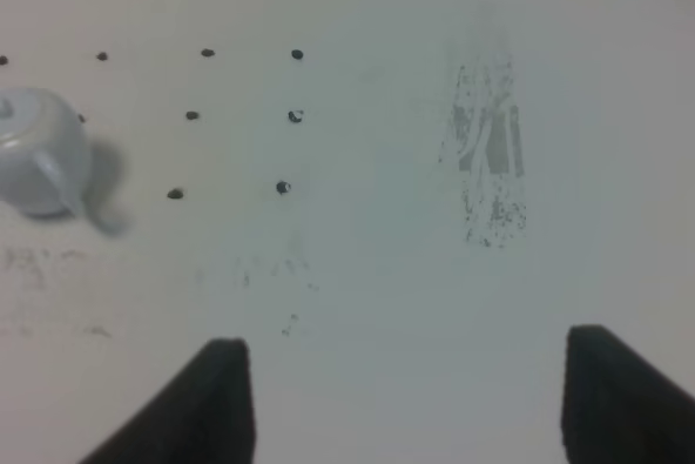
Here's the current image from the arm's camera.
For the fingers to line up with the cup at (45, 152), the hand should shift 20.0 cm left.
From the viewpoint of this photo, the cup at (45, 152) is 42.7 cm away.
